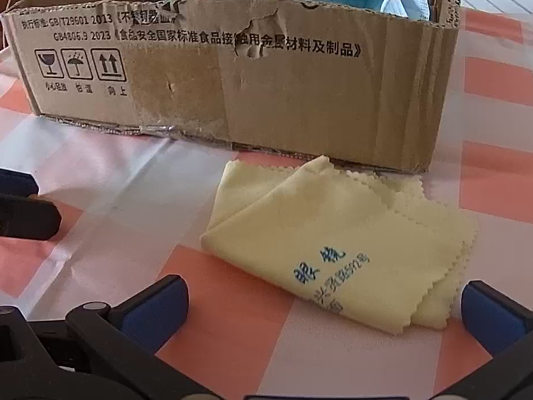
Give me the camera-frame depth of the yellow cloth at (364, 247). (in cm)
17 centimetres.
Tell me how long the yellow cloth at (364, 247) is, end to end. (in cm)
11 centimetres.
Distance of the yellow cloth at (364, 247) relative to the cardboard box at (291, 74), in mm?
77 millimetres.
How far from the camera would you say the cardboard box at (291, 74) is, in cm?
18 centimetres.
